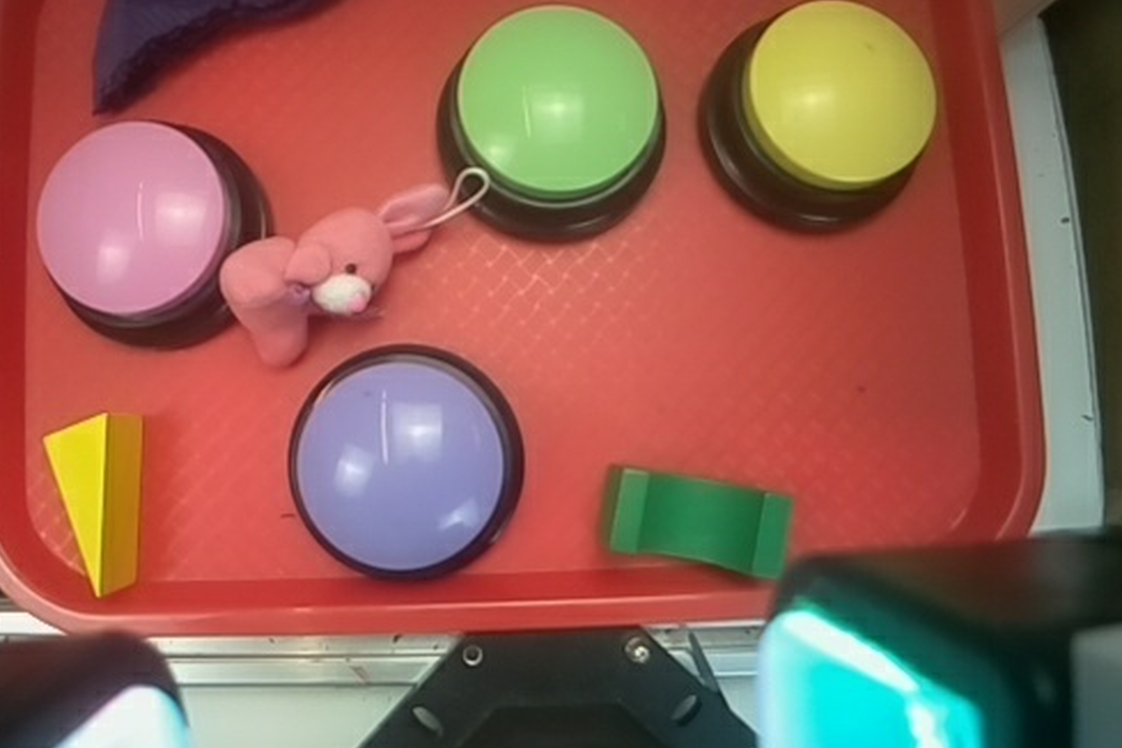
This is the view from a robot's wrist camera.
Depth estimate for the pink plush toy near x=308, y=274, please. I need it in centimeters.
25.8 cm
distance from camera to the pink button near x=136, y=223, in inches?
10.4 in
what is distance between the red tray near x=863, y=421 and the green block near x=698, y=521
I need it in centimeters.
8.2 cm
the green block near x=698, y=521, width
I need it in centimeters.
3.0 cm
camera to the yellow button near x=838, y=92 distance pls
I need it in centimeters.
25.7 cm
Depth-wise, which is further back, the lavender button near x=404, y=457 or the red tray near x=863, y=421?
The red tray
